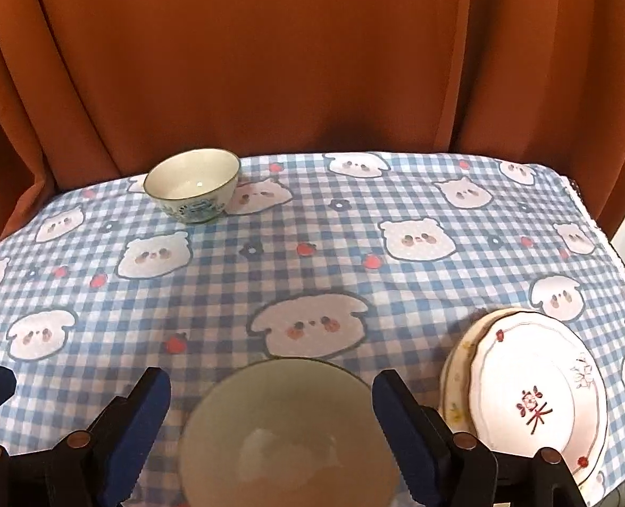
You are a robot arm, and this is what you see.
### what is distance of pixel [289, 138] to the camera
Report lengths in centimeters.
53.1

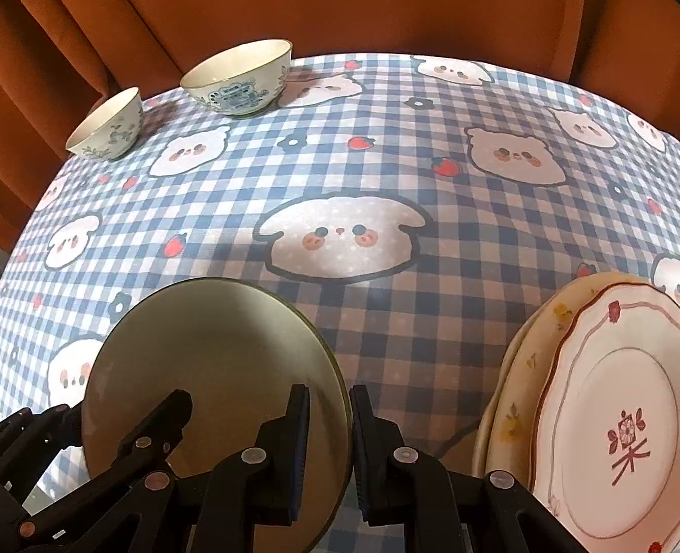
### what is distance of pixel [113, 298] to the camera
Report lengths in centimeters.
22.2

